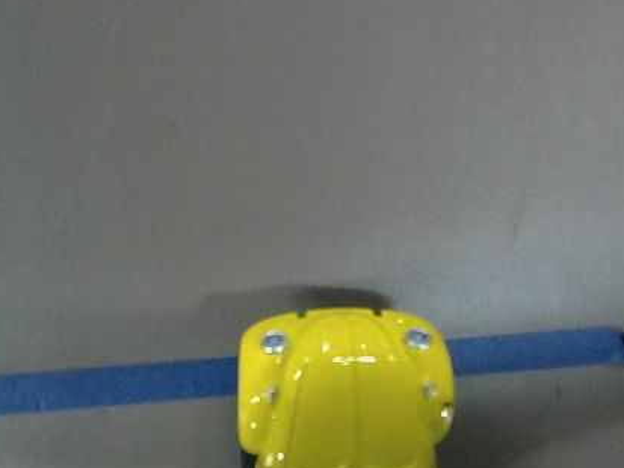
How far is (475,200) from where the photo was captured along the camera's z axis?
7.10 inches

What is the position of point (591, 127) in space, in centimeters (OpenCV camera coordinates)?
(7.2, -2.7, 18.2)

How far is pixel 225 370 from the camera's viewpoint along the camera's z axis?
17.7cm

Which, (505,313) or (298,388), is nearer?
(298,388)

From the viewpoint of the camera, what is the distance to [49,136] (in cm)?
16.8

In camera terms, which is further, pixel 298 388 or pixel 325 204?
pixel 325 204

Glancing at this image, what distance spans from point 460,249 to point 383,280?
0.85 inches

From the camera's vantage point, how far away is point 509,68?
0.179m

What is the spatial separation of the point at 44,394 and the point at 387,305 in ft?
0.294

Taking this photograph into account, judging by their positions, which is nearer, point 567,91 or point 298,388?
point 298,388

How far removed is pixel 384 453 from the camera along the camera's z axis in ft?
0.458

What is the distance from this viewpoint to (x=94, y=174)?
0.170 metres

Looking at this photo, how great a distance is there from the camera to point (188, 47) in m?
0.170

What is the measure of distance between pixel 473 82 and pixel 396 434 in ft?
0.296

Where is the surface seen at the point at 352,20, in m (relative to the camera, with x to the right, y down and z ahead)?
(0.010, -0.052, 0.174)

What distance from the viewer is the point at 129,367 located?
6.88 inches

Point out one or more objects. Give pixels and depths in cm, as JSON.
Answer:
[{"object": "car", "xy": [345, 424], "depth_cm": 14.1}]

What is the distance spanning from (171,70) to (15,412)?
0.307ft
